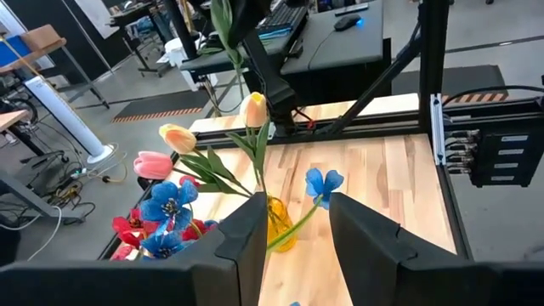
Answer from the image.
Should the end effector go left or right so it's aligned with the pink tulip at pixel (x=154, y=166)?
Left.
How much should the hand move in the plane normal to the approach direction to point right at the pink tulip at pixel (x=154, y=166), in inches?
Left 6.4 inches / down 3.0 inches.
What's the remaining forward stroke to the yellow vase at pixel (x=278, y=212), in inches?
13.1 inches.
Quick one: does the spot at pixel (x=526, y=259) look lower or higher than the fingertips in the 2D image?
Lower.
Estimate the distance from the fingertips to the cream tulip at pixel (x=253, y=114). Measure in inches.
9.1 inches.
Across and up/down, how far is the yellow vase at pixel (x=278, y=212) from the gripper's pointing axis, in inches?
Left 0.2 inches / down 8.1 inches.
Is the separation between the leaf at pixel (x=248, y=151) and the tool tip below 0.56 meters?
Yes.
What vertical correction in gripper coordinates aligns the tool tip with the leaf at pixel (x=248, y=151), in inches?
Down 2.9 inches.
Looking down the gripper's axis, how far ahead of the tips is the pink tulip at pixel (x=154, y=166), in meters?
0.224 meters.
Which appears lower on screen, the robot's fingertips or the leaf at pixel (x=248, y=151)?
The robot's fingertips.
